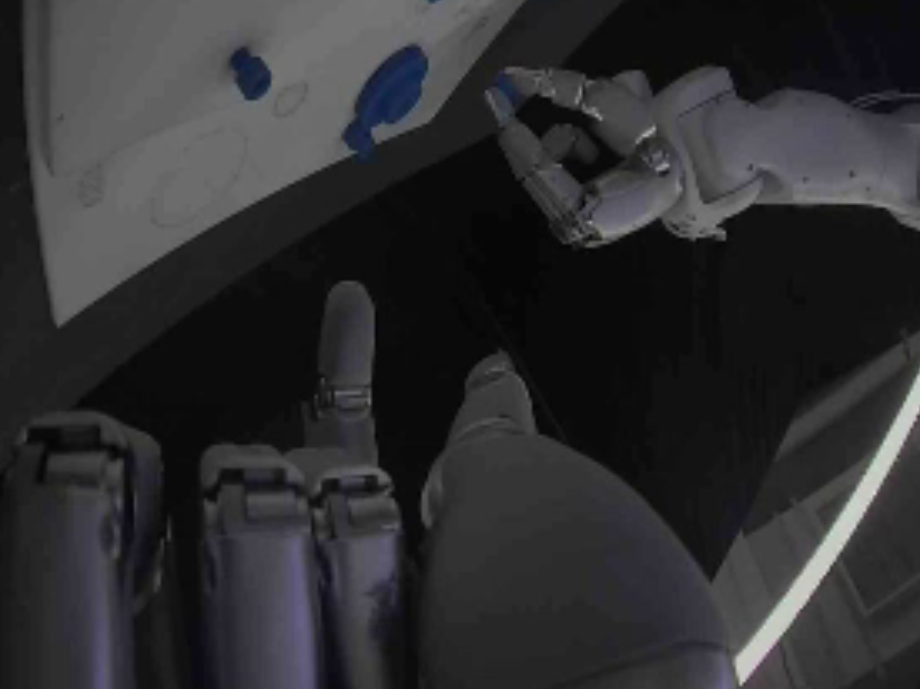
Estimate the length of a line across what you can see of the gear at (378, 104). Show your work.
True span ≈ 7.4 cm
Endpoints: (346, 137), (426, 56)
Apparent span = √((426 − 346)² + (137 − 56)²) = 114 px
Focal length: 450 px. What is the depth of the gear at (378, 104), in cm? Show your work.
Depth = focal length × true span / apparent span = 450 × 7.4 / 114 = 29.2 cm
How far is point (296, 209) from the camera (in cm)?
36.6
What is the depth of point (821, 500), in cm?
245.2
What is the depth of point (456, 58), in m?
0.346
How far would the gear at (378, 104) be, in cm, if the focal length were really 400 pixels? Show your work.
Depth = focal length × true span / apparent span = 400 × 7.4 / 114 = 26.0 cm
